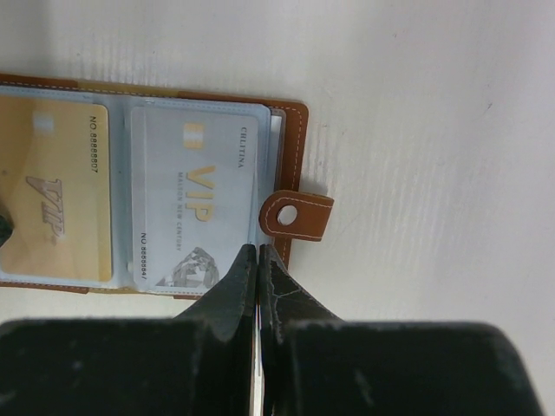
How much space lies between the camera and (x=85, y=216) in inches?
6.76

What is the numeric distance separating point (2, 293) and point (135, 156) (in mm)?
110

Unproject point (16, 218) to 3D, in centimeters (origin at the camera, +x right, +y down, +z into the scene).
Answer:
(-12.3, 0.5, 17.0)

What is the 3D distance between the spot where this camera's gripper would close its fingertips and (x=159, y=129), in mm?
69

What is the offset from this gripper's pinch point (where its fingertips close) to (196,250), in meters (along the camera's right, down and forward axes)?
(-0.031, 0.003, 0.031)

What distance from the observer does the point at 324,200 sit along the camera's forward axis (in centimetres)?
17.8

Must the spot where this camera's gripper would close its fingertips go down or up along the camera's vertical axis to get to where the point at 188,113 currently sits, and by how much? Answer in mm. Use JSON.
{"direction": "up", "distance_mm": 58}

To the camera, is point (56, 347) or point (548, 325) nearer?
point (56, 347)

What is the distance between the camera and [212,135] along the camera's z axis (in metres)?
0.165

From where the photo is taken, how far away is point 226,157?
16.9 centimetres

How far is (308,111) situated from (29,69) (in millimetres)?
124

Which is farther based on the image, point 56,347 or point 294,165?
point 294,165

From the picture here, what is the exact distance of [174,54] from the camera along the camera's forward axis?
161 mm

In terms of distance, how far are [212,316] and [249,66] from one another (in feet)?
0.400

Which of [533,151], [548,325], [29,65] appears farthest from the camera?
[548,325]

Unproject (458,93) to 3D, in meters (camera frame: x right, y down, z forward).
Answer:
(0.083, -0.053, 0.176)

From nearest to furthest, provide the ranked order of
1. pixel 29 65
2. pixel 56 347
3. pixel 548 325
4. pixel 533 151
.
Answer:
pixel 56 347 < pixel 29 65 < pixel 533 151 < pixel 548 325

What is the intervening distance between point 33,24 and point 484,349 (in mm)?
193

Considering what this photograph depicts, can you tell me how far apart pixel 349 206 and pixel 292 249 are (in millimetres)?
36

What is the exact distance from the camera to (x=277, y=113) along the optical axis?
0.171 m

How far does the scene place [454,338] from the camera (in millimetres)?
33

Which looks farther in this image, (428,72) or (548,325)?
(548,325)

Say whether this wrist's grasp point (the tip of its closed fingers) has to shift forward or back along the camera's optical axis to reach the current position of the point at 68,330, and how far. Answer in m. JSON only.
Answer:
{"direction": "back", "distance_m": 0.117}

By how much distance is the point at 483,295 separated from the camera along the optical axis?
21.2cm

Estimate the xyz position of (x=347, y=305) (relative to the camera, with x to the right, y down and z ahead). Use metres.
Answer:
(0.038, 0.054, 0.208)

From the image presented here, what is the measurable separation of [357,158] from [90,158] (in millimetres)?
123

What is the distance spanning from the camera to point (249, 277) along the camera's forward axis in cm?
10.4
